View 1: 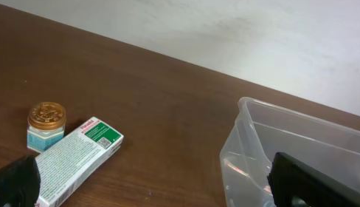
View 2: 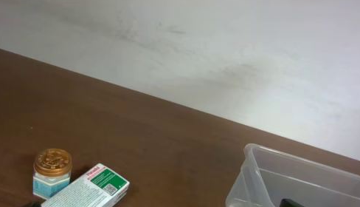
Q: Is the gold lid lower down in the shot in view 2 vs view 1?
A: yes
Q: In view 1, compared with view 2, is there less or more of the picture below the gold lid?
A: more
